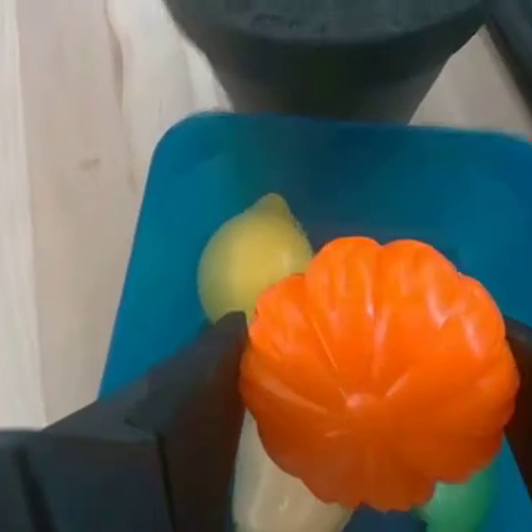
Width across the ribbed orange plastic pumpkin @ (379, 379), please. 0.047 metres
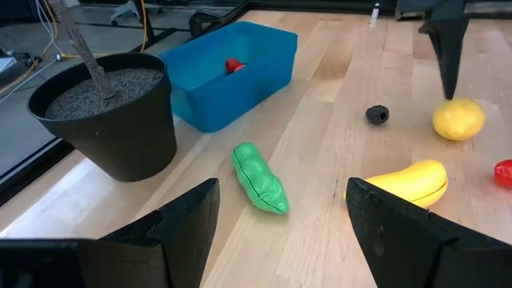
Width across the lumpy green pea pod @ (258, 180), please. 0.029 metres
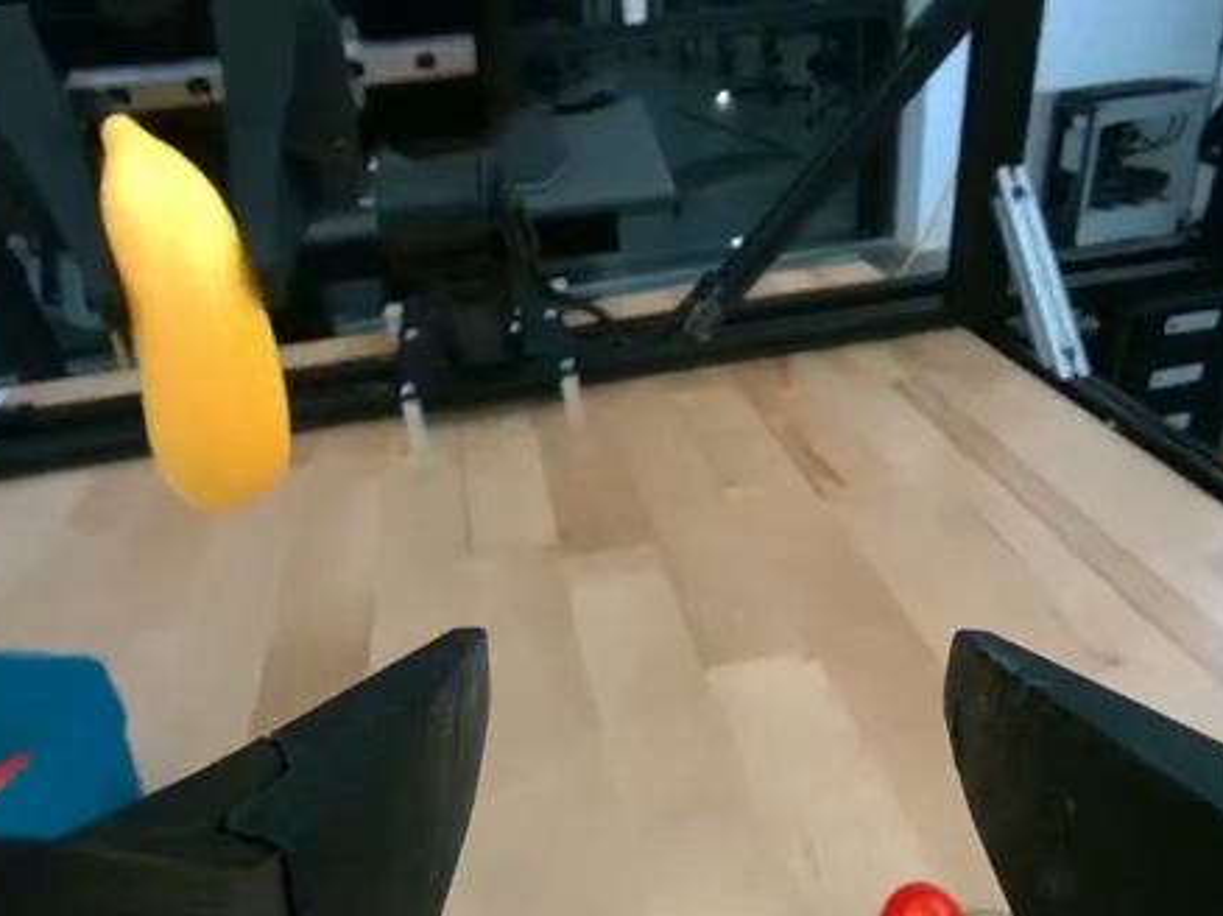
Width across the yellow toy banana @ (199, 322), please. 0.027 metres
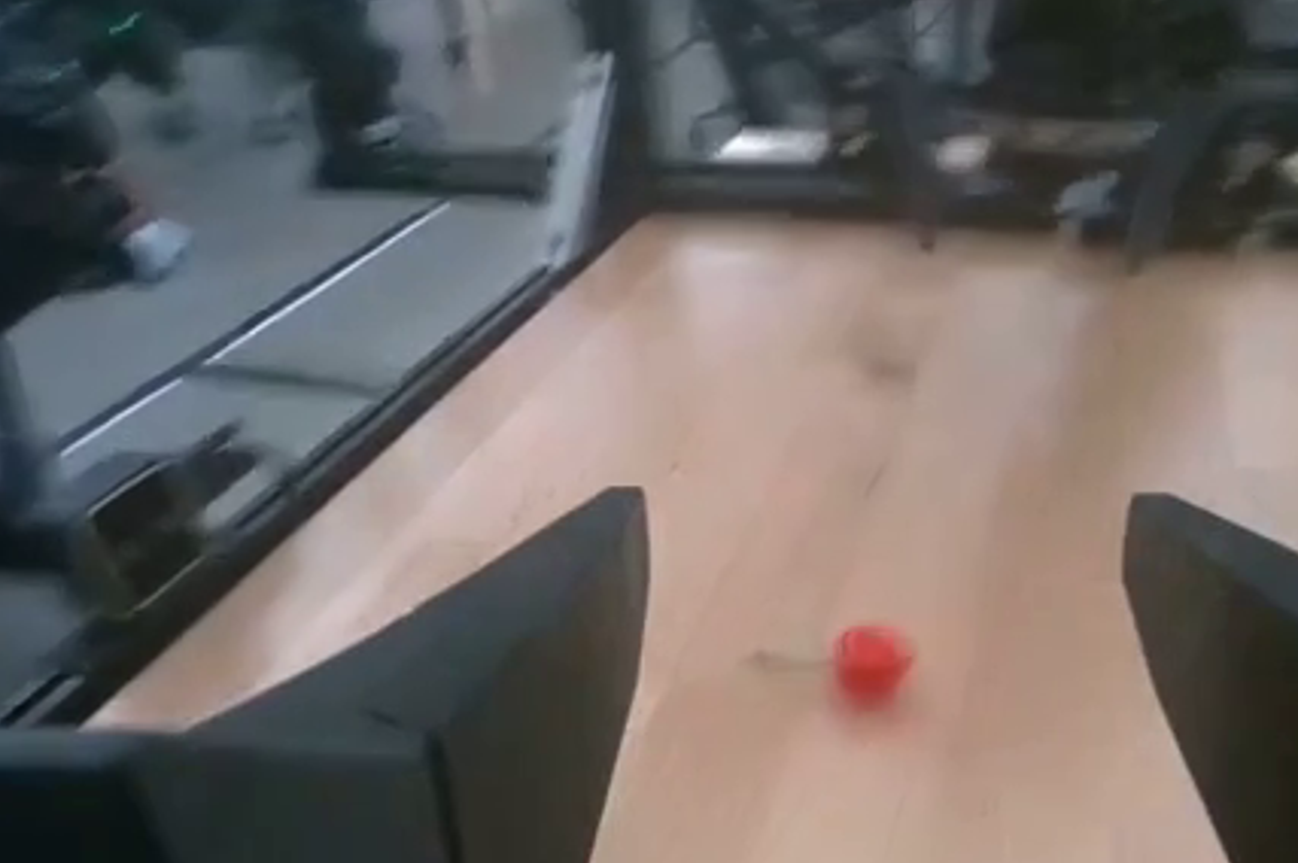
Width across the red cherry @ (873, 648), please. 0.024 metres
